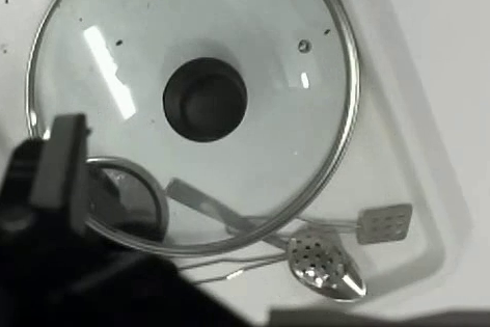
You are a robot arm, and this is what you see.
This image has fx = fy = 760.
the dark knob located at [205, 98] depth from viewpoint ... 20 in
the dark knob located at [205, 98] measured width ... 2 in
the lid located at [195, 46] observed depth ... 22 in
